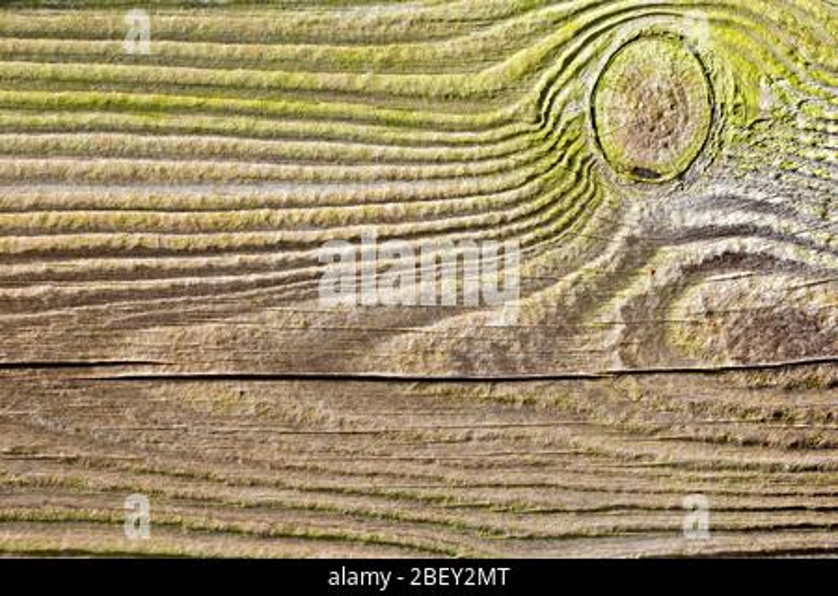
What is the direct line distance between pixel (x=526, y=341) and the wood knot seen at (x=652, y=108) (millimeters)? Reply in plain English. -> Measured in 3D, the distance from pixel (x=526, y=341) to the wood knot seen at (x=652, y=108) is 62mm.
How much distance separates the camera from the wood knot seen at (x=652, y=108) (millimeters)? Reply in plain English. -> The z-distance from the camera to the wood knot seen at (x=652, y=108) is 350mm.
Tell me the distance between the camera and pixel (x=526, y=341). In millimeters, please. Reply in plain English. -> The camera depth at pixel (x=526, y=341) is 357mm.
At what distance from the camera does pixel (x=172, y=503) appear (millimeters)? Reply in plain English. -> The range from the camera to pixel (x=172, y=503) is 363mm.
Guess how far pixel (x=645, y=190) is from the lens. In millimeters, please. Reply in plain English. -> Along the camera's viewing axis, pixel (x=645, y=190) is 354mm out.
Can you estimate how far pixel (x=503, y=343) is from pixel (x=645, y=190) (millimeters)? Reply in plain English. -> In the real scene, pixel (x=645, y=190) and pixel (x=503, y=343) are separated by 49mm, point to point.
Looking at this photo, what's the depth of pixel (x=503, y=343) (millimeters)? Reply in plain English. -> The z-distance from the camera to pixel (x=503, y=343) is 357mm.
